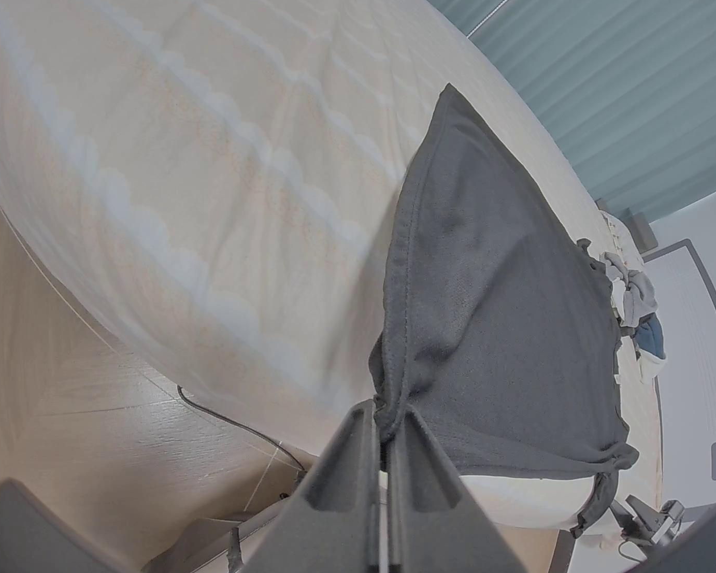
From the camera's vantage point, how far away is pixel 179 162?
109mm

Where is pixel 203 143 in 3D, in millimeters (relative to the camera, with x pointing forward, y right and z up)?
(117, -81, 72)

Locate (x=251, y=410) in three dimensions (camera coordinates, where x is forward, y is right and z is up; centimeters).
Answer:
(14.5, -6.3, -7.2)

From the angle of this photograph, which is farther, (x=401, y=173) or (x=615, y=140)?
(x=615, y=140)

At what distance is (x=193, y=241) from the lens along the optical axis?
4.25 inches

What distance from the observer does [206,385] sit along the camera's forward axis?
0.15 meters

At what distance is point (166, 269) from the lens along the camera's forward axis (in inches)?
4.09

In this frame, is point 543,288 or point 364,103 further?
point 543,288

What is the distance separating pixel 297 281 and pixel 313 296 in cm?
1.1

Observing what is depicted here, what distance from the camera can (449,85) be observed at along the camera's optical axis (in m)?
0.31

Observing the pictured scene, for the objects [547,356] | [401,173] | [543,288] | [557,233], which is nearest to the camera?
[401,173]

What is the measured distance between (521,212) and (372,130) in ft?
0.71

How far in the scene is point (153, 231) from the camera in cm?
10.1

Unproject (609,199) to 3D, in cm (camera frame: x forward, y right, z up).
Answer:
(129.4, 168.2, 56.9)

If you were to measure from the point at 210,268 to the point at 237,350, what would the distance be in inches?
1.49

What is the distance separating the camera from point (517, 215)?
27.6 cm

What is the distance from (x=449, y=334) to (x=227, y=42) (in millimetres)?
261

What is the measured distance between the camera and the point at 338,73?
19.7 cm

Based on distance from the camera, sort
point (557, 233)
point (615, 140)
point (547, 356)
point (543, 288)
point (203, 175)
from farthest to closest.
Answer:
1. point (615, 140)
2. point (557, 233)
3. point (543, 288)
4. point (547, 356)
5. point (203, 175)

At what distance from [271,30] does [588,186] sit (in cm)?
199.2

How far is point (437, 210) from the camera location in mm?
199

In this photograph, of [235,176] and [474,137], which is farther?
[474,137]

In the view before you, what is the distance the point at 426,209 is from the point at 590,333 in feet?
1.19
